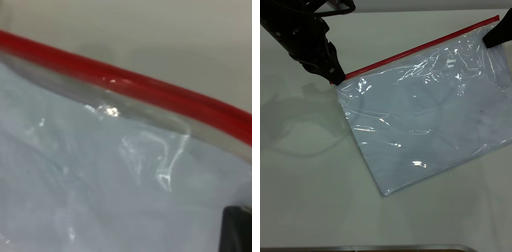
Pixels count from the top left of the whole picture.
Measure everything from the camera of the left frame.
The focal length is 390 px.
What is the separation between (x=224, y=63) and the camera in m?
0.208

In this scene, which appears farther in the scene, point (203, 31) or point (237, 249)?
point (203, 31)

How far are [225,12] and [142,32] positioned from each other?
0.155 feet

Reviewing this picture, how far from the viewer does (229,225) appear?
11.5cm

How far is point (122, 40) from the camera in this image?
23.6cm

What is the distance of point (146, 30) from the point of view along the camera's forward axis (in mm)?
232

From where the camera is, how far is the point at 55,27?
0.259 m

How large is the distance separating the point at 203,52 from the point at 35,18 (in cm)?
12.2

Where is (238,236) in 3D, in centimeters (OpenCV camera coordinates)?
(2.9, 2.9, 10.6)

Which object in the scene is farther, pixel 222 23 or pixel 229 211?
pixel 222 23

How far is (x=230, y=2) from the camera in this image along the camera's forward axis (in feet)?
0.715

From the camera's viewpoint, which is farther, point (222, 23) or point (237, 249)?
point (222, 23)

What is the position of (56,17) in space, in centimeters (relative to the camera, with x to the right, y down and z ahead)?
(-4.7, -7.3, 26.1)

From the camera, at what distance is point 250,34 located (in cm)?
20.9

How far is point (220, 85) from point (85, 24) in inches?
3.84

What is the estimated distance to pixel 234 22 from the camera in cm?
21.4

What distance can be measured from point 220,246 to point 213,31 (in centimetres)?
12.6
